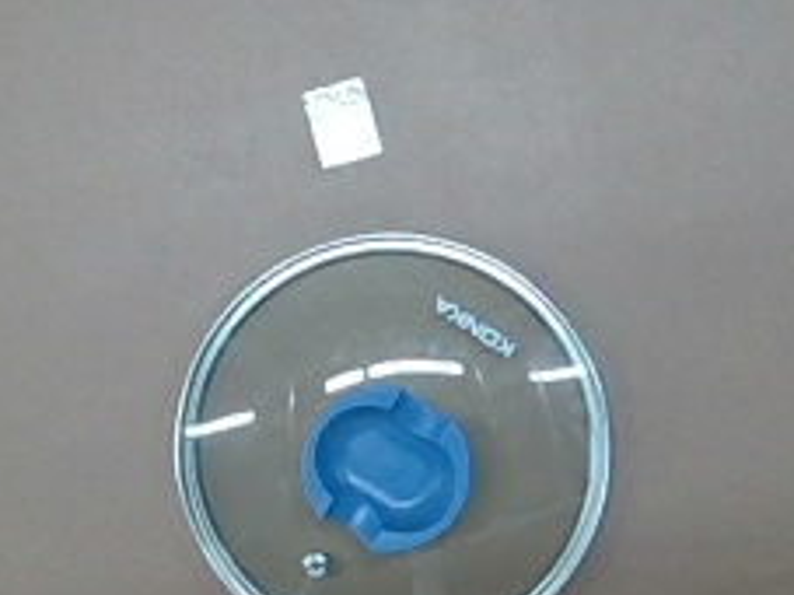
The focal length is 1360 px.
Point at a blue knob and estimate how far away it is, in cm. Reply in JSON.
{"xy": [383, 456], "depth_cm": 49.2}
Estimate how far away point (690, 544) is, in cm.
53.8
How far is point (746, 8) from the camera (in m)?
0.517
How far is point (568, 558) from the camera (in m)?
0.535
